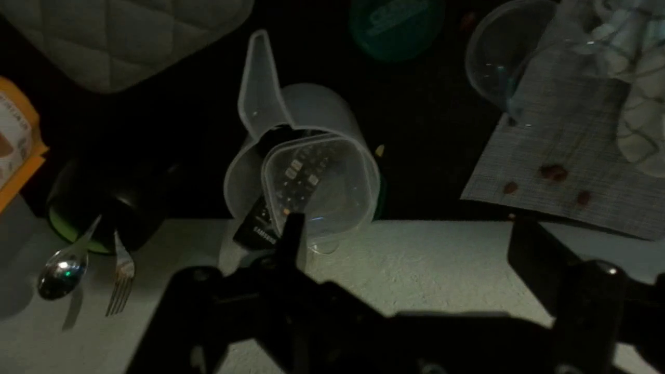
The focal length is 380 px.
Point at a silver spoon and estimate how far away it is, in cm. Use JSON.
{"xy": [63, 271], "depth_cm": 34.3}
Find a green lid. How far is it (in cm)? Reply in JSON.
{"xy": [396, 26], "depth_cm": 35.2}
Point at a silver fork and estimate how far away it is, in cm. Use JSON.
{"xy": [123, 258], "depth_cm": 37.5}
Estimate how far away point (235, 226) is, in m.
0.492
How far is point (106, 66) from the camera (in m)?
0.354
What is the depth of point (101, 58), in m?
0.349
